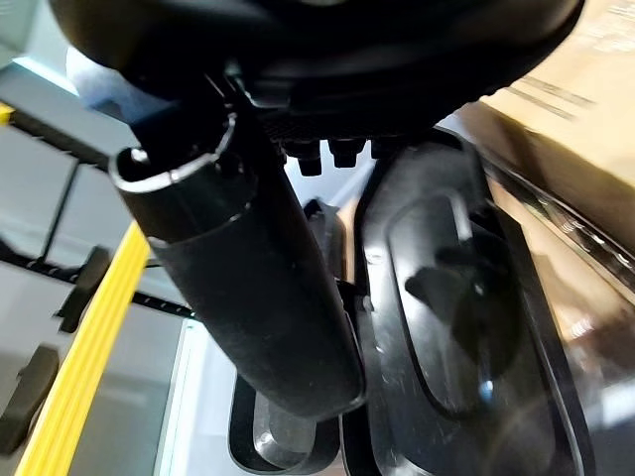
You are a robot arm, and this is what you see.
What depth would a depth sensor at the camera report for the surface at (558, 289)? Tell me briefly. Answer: 19.8 centimeters or so.
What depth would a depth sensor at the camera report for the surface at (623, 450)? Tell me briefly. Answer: 14.6 centimeters or so.
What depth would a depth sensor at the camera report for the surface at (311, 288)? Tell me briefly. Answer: 7.1 centimeters or so.
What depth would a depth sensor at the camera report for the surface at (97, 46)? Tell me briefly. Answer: 4.2 centimeters or so.
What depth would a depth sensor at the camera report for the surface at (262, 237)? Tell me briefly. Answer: 5.9 centimeters or so.
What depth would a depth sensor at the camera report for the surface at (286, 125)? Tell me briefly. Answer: 6.4 centimeters or so.
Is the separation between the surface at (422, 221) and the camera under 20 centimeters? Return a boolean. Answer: false
